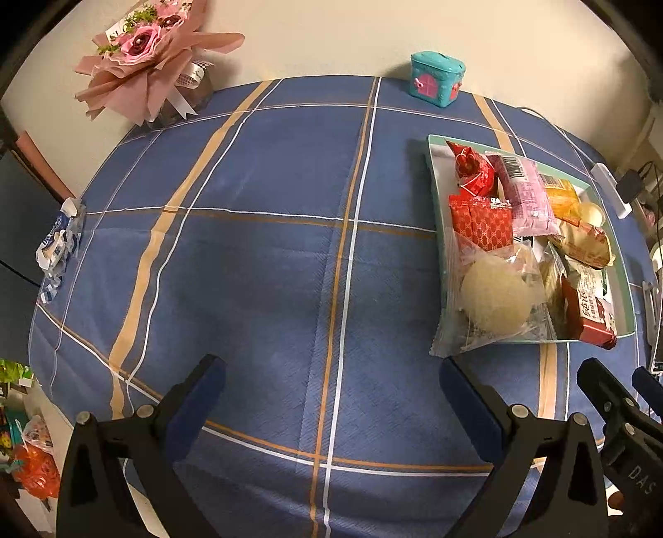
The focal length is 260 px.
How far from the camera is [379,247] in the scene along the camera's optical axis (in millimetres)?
224

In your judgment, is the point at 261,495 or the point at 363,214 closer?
the point at 261,495

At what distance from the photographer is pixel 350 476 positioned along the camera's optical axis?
0.496ft

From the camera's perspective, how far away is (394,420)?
0.17 meters

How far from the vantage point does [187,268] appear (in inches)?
9.20

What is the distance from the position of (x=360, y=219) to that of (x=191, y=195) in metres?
0.22

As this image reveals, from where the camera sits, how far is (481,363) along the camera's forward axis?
17.6 cm

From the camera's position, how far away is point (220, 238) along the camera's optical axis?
0.24 m

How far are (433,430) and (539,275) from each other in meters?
0.14

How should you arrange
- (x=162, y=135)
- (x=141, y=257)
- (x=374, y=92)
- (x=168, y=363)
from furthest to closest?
(x=162, y=135) > (x=374, y=92) > (x=141, y=257) > (x=168, y=363)

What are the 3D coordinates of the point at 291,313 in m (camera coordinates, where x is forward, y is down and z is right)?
(0.207, 0.024, -0.032)

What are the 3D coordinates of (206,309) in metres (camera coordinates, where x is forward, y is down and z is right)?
(0.215, 0.023, -0.115)

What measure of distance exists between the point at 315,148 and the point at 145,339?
0.29m

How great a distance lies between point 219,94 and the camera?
16.23 inches

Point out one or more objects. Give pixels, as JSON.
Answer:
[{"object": "crumpled blue-white wrapper", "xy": [60, 244]}]

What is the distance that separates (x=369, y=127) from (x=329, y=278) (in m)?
0.23

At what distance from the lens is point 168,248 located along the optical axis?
0.811ft

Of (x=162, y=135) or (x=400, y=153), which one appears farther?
(x=162, y=135)
